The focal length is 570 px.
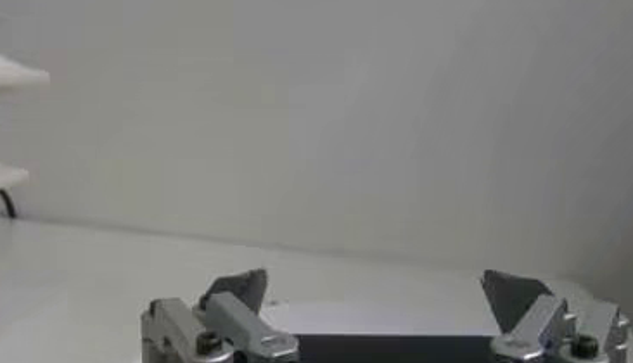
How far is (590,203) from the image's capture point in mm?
646

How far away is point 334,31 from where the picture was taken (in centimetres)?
61.0

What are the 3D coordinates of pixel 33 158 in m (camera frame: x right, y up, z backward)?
(-0.317, 0.027, -0.653)

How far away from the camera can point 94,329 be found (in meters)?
0.444

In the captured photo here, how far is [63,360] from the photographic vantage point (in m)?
0.399

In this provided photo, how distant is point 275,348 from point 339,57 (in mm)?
503

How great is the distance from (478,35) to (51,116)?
1.581 feet

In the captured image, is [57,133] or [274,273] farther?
[57,133]

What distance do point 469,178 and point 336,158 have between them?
15.5 centimetres

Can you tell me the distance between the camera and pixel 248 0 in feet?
1.994

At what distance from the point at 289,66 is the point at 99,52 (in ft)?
0.685

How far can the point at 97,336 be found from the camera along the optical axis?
433 mm

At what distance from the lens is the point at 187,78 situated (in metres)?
0.628

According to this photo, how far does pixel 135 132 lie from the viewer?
642 millimetres

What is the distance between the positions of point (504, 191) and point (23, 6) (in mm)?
573

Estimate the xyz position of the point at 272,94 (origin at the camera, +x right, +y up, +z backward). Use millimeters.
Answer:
(-48, 97, -627)

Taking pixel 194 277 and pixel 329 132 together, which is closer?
pixel 194 277

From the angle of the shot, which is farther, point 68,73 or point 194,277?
point 68,73

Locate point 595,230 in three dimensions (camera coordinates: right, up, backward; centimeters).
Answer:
(33.1, -5.8, -65.3)

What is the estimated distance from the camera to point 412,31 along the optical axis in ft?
1.991

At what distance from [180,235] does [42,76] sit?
0.342 meters
